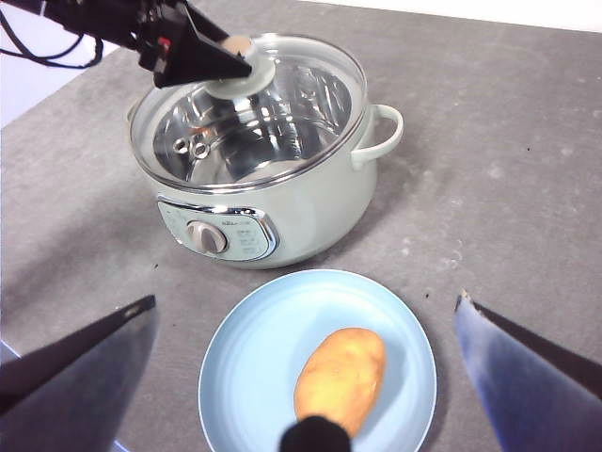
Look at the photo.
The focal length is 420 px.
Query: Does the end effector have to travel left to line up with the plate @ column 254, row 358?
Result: Yes
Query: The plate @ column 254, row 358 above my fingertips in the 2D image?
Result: No
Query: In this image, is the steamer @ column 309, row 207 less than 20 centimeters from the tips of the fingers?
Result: No
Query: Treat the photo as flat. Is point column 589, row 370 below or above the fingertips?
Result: Below
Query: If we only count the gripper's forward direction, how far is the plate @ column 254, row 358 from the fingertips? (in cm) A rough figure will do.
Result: 21 centimeters
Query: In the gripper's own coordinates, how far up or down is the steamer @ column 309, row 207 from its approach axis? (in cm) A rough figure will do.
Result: Down by 5 centimeters
